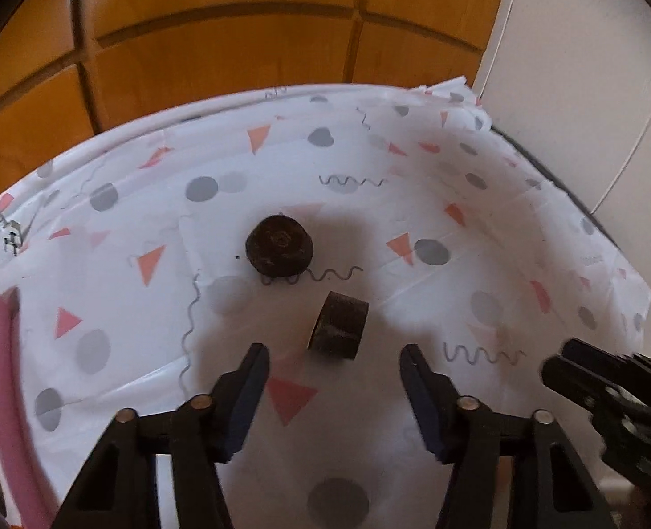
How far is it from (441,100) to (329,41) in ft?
0.729

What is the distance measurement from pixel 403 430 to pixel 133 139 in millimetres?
406

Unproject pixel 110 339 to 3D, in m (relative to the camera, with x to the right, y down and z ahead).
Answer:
(-0.137, 0.046, 0.129)

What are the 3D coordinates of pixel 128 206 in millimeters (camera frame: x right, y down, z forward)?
(-179, -54, 198)

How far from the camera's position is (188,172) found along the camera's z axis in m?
0.228

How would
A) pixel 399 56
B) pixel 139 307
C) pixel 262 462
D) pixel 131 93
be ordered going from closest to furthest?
1. pixel 262 462
2. pixel 139 307
3. pixel 131 93
4. pixel 399 56

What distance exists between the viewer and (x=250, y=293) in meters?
0.168

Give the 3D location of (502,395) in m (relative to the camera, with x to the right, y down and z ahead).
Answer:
(0.114, 0.084, 0.135)

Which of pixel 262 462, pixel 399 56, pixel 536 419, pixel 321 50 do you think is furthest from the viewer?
pixel 399 56

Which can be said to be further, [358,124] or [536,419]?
[358,124]

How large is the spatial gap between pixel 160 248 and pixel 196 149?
0.348 feet

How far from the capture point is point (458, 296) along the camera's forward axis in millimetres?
183

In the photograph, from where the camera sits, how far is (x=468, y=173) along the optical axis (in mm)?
304

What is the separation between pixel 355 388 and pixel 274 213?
14.5cm

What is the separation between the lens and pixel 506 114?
479mm

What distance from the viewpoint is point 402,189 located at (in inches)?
10.11

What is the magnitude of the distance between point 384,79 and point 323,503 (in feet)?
1.850

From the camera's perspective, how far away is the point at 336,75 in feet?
1.209

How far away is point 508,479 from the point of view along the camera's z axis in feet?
0.314

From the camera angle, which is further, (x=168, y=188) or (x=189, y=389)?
(x=168, y=188)

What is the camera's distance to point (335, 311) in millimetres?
132

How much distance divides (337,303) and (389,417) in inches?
2.73

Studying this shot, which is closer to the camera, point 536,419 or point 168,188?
point 536,419
